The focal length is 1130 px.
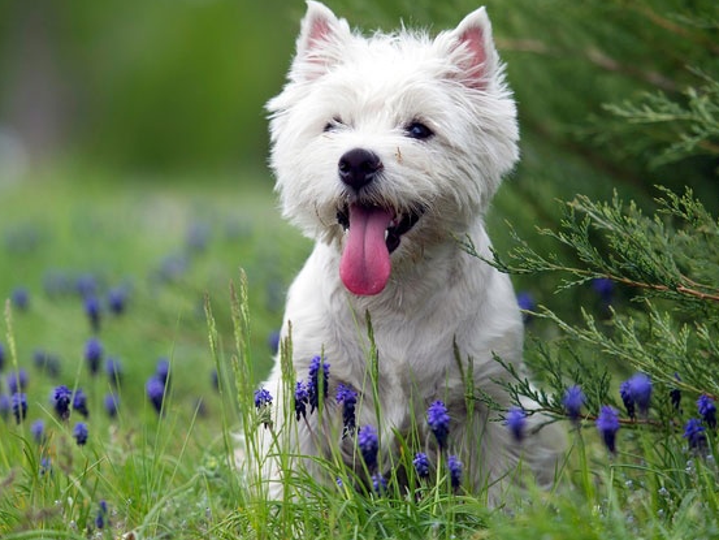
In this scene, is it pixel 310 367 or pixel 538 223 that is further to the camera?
pixel 538 223

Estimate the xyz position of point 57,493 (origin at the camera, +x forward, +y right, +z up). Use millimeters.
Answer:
(3473, -942, -698)

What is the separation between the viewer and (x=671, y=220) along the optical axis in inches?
183

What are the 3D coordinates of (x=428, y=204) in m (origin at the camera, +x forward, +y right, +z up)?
(3.72, 0.23, 0.21)

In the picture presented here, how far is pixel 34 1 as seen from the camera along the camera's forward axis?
1840cm

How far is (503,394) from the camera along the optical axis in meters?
3.79

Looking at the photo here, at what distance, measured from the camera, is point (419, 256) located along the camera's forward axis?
3.87 m

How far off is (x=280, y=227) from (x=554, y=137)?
3052 mm

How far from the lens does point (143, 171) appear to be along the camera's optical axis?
1902 centimetres

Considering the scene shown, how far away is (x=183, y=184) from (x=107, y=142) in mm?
4838

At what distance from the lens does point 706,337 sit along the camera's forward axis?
134 inches

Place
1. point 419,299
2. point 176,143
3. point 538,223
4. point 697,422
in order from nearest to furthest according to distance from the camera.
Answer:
point 697,422 < point 419,299 < point 538,223 < point 176,143

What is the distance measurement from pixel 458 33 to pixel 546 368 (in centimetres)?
122

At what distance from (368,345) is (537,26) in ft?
7.54

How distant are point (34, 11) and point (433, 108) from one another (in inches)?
633

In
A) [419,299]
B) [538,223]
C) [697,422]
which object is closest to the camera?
[697,422]

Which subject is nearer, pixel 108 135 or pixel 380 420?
pixel 380 420

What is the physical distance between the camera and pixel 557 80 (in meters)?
5.51

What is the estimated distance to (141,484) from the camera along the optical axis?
3.62 metres

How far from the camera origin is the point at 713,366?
3373 mm

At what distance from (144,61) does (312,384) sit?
706 inches

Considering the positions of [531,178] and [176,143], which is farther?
[176,143]

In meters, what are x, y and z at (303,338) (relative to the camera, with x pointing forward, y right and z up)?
(3.84, -0.19, -0.24)
